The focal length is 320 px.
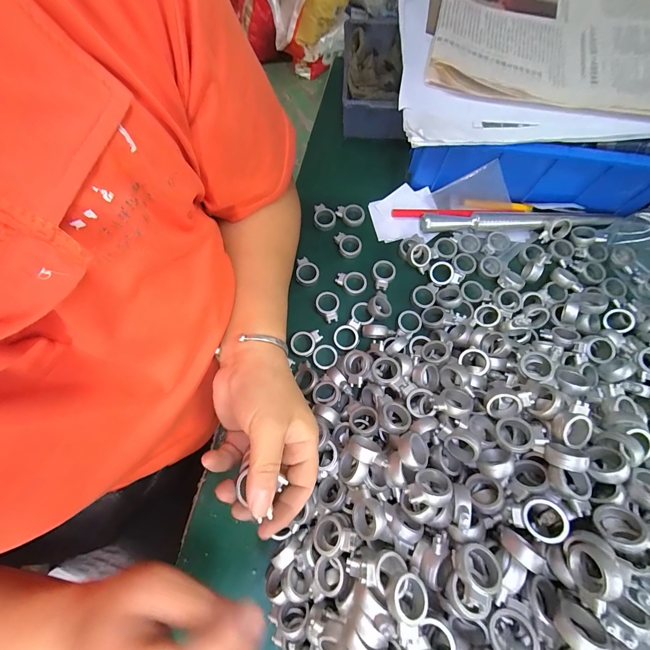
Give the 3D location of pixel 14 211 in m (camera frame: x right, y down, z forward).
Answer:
(-0.116, -0.043, 0.118)

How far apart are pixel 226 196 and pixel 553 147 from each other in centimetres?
31.1

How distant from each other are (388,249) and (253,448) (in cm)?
27.1

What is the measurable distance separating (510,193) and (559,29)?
0.161 metres

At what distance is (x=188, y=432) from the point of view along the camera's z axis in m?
0.305

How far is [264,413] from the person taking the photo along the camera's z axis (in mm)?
202

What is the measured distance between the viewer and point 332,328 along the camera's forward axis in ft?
1.115

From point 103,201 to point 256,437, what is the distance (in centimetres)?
15.1

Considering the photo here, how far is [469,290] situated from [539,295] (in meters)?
0.069

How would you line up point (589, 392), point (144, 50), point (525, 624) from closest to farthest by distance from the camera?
point (144, 50) → point (525, 624) → point (589, 392)

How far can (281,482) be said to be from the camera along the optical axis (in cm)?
22.6

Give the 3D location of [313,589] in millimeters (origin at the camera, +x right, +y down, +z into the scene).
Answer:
(-9, 199, 237)

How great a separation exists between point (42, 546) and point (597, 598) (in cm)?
44.9

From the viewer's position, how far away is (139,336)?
0.195m

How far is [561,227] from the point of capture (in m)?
0.362

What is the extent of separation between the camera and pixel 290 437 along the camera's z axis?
222 millimetres

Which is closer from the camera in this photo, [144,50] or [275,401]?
[144,50]

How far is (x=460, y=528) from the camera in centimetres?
21.2

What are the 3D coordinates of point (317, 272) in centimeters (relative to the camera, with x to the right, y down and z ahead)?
(-0.9, -5.9, 35.4)

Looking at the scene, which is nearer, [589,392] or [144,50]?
[144,50]

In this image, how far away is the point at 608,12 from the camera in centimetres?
33.0

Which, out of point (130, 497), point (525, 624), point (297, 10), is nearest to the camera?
point (525, 624)

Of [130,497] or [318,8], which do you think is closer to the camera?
[130,497]
